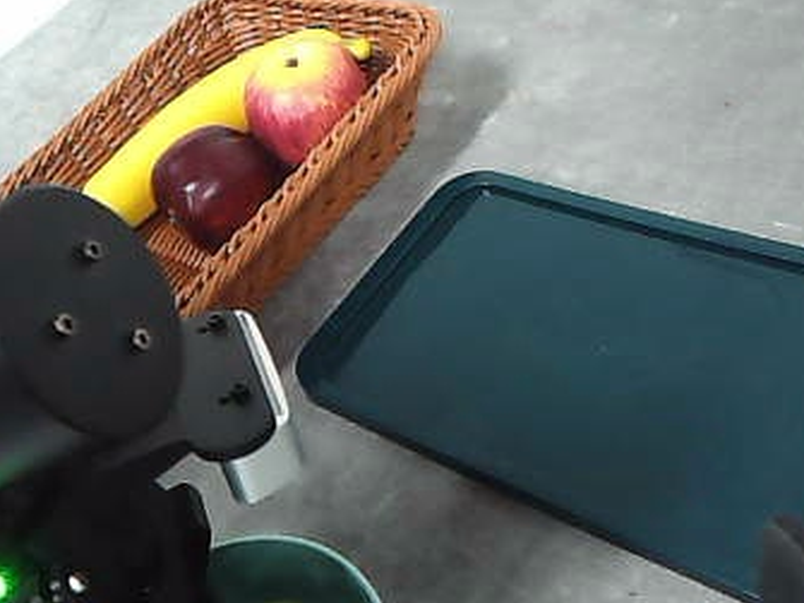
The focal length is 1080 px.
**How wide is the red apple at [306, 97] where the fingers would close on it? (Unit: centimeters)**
Maybe 7.2 cm.

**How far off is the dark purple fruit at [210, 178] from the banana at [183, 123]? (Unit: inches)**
Around 2.6 in.

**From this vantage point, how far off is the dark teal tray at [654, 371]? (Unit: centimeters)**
That's 46.4 cm.

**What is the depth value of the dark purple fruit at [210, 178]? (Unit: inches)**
Maybe 22.3 in.

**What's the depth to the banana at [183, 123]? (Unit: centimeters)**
I'd estimate 61.6 cm.

